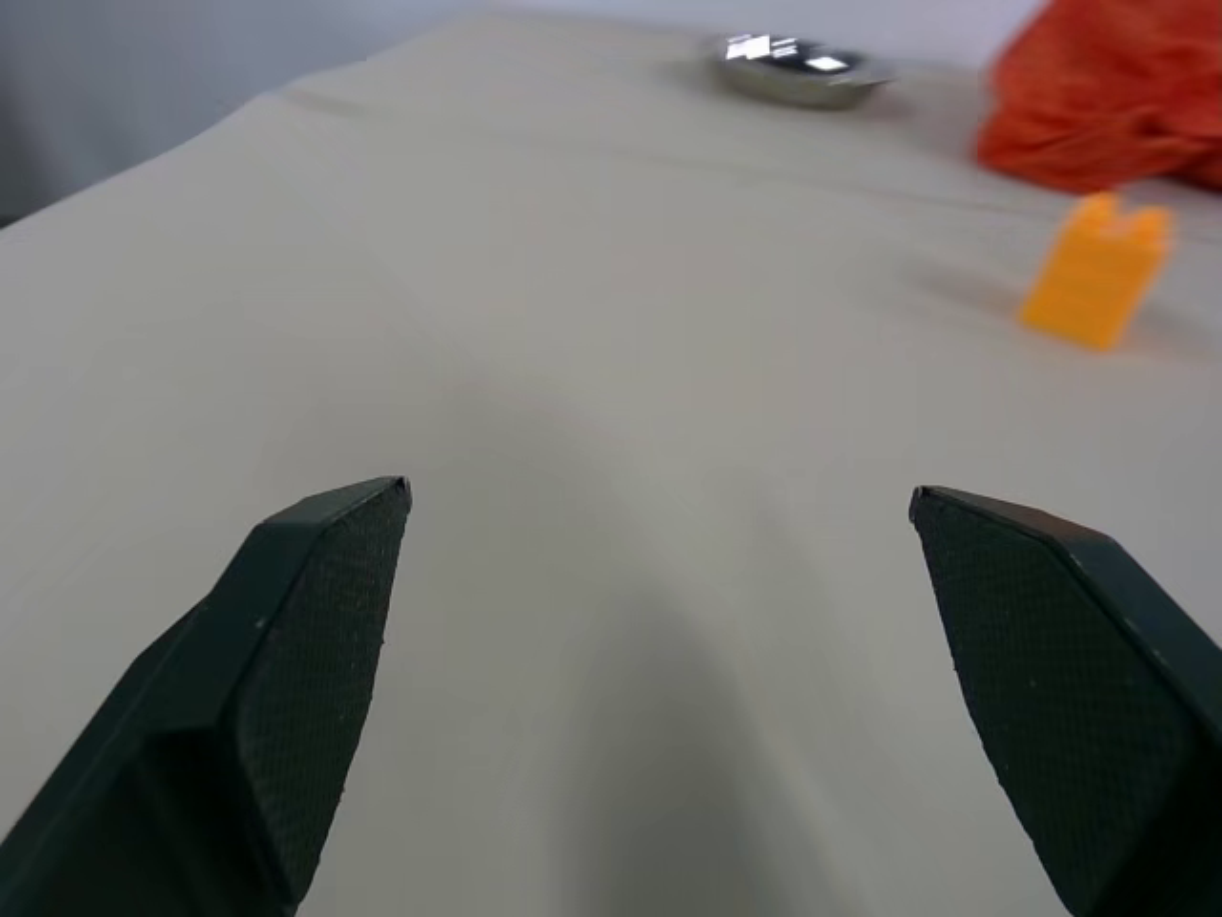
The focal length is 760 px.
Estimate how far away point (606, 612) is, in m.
0.144
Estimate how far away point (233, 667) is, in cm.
6.1
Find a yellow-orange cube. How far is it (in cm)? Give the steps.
Position in the image: (1095, 272)
Endpoints: (1065, 339), (1130, 209)
Apparent size = √((1130 - 1065)² + (339 - 209)²) = 145 px
Actual size ≈ 4.9 cm
Depth = focal length · actual size / apparent size = 760 · 4.9 / 145 = 25.7 cm
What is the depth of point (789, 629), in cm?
14.4
